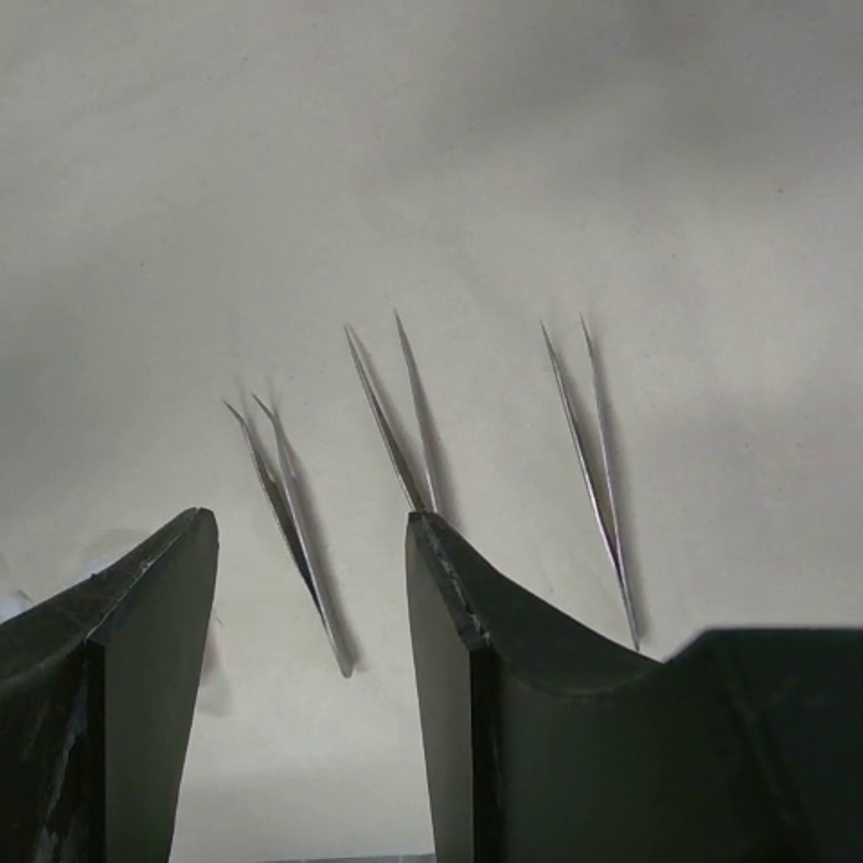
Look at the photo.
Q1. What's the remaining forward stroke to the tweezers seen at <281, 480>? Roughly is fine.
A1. 0.09 m ahead.

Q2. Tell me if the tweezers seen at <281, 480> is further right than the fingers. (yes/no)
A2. no

